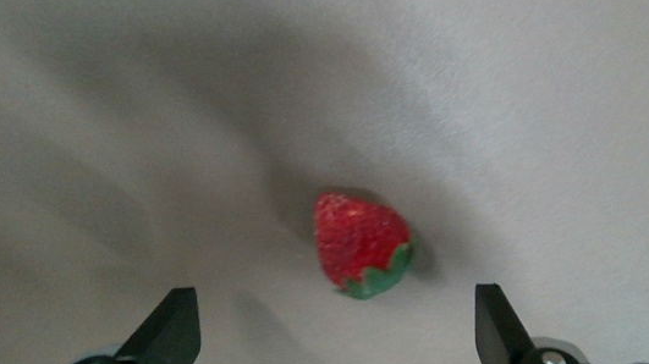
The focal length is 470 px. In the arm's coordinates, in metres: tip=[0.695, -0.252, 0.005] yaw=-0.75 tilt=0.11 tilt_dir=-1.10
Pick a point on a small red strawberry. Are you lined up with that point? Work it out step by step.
Small red strawberry: pixel (362, 237)
Where the gripper would land: (337, 296)
Error right in the picture ≈ 0.008 m
Error up in the picture ≈ 0.029 m
Picture right, in the arm's axes = (cos(yaw), sin(yaw)) = (cos(-0.75), sin(-0.75)) = (0.732, -0.682)
Picture up, in the arm's axes = (-sin(yaw), cos(yaw)) = (0.682, 0.732)
Move = error right · picture right + error up · picture up = 0.008 · (0.732, -0.682) + 0.029 · (0.682, 0.732) = (0.026, 0.016) m
New position = tip + move = (0.695, -0.252) + (0.026, 0.016) = (0.721, -0.236) m
Length of the move = √(0.026² + 0.016²) = 0.031 m
Lined up (within 0.02 m)? 0.031 ≥ 0.02, so no
